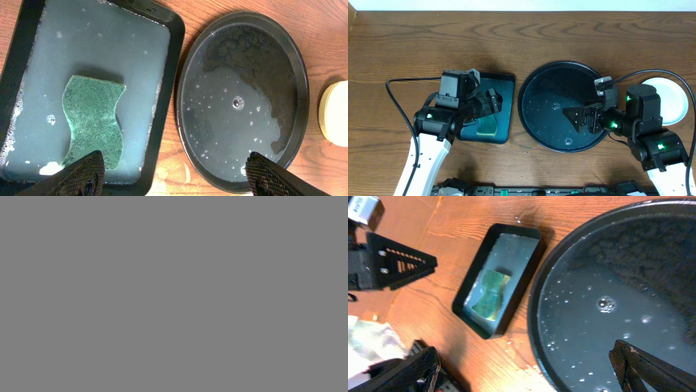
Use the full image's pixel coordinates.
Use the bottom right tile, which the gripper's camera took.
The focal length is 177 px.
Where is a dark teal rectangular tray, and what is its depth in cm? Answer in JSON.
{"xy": [527, 250], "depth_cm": 42.9}
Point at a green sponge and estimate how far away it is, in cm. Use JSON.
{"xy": [490, 294], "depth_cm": 42.4}
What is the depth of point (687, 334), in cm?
22.4
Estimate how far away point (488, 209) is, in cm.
58.6
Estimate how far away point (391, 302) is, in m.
0.823
